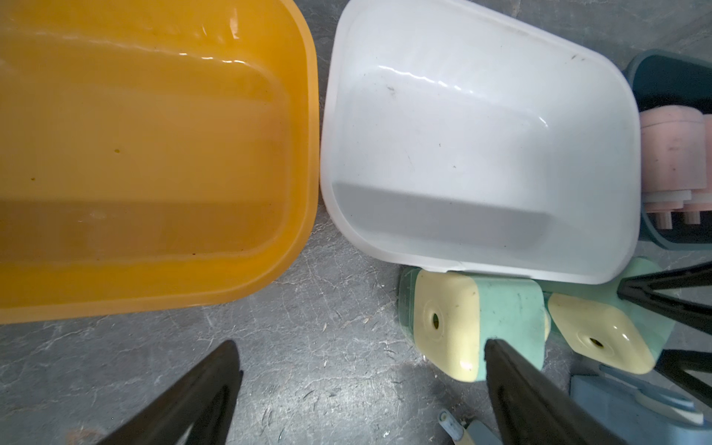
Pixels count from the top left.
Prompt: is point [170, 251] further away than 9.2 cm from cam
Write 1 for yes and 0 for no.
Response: 1

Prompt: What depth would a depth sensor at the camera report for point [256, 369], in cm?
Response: 17.5

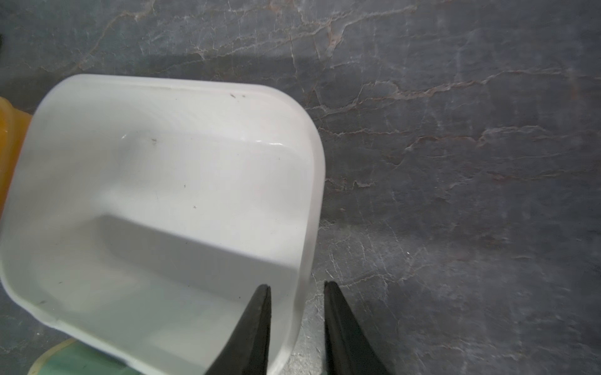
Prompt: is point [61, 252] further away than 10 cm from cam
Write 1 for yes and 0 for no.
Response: 1

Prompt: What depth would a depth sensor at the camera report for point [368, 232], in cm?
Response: 16.2

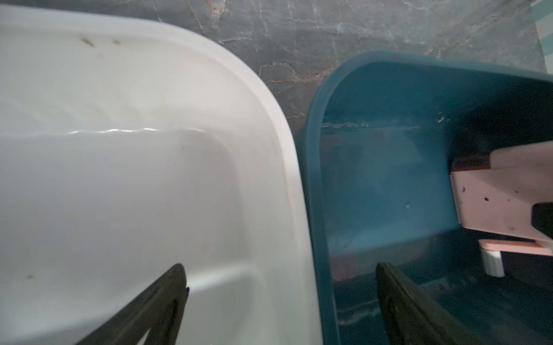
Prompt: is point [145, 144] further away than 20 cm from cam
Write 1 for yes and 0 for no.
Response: 0

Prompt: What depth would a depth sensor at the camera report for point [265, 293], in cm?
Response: 12.6

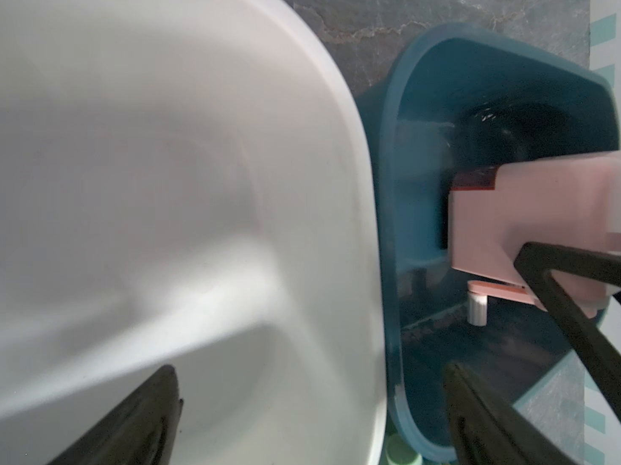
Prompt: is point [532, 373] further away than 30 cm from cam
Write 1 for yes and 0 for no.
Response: 0

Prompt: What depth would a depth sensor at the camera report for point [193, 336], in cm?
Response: 12.5

